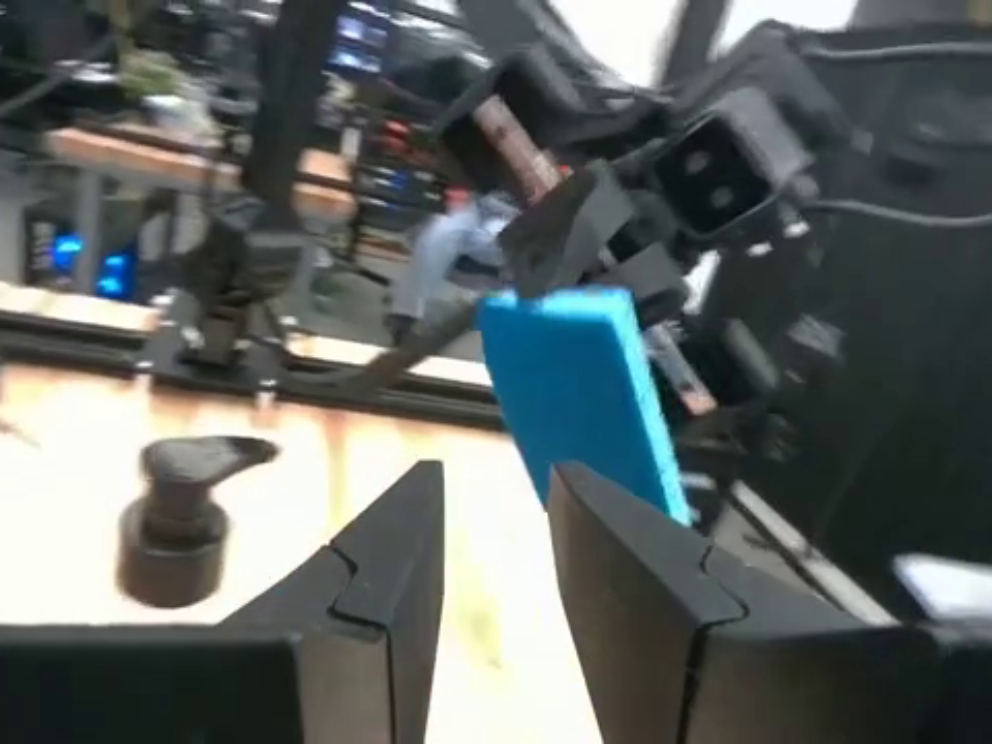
[request] Advance the TCP 200 mm along its approach direction: would it remain short of the bright-blue sponge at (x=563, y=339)?
[reply] No.
[request] Should the TCP slide left or right to align with the bright-blue sponge?
[reply] right
